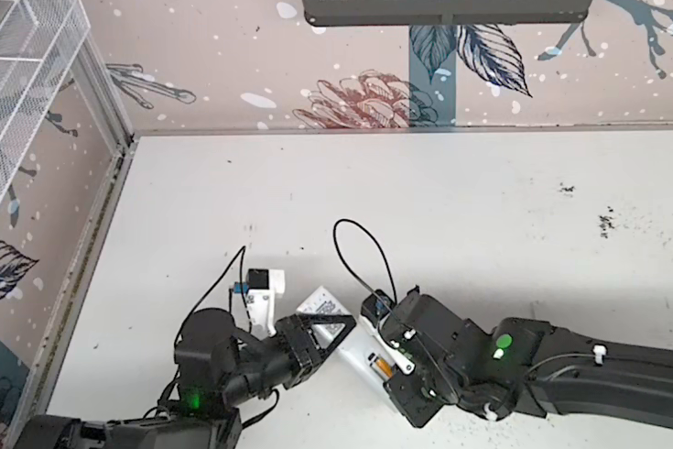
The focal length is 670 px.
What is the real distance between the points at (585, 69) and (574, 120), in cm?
10.7
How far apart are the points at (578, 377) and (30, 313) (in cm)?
85.6
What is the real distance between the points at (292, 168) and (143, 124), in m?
0.32
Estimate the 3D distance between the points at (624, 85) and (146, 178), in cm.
89.2
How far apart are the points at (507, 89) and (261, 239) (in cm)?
52.7
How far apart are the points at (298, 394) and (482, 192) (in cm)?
46.2
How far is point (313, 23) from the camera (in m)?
0.95
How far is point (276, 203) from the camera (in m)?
1.17
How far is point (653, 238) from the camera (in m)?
1.09
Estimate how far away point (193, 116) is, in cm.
127.3
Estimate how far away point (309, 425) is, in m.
0.90
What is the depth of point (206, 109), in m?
1.27
